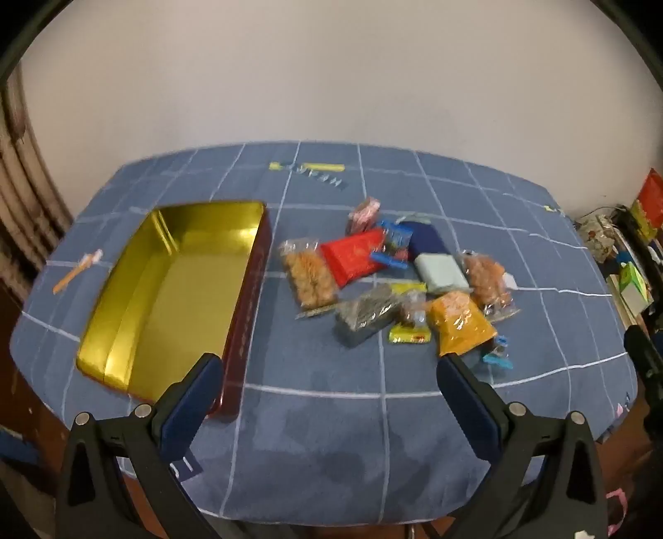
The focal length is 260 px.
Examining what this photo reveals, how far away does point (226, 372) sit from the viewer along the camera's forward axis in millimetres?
167

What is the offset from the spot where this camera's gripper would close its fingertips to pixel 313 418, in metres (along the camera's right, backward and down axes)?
(-0.014, -0.058, 0.077)

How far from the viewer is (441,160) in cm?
47.1

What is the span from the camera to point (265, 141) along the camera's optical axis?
0.490m

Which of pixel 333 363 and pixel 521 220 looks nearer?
pixel 333 363

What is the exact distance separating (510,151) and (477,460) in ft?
2.054

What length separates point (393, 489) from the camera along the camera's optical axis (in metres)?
0.149

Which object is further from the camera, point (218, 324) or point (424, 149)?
point (424, 149)

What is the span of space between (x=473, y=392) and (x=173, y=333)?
261 mm

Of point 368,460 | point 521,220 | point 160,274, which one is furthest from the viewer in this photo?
point 521,220

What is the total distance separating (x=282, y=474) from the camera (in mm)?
156

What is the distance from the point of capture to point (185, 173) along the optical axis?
1.374ft

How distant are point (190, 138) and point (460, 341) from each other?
0.651 m

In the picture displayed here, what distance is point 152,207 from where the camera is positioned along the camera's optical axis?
0.355 metres

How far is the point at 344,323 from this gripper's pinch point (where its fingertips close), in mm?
79

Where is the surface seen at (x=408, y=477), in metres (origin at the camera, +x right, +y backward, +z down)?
(0.063, -0.155, 0.157)

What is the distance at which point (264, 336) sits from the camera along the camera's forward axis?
231 mm

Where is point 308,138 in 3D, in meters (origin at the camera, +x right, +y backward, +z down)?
(-0.046, -0.486, -0.307)

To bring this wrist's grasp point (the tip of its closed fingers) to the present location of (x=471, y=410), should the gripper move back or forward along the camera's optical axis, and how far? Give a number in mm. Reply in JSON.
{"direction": "back", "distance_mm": 62}

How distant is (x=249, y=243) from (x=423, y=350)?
232 millimetres

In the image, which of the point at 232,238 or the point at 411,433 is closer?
the point at 411,433

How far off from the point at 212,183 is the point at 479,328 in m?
0.448

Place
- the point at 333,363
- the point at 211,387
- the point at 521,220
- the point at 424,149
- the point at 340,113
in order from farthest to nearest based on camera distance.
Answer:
the point at 424,149 → the point at 340,113 → the point at 521,220 → the point at 333,363 → the point at 211,387

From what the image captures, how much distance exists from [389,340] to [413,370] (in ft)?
0.118

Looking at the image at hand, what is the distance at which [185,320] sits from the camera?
0.773ft

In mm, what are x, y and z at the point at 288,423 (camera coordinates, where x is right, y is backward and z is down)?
(-35, -185, 115)

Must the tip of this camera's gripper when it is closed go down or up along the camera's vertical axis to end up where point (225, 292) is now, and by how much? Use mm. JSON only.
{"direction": "up", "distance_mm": 23}
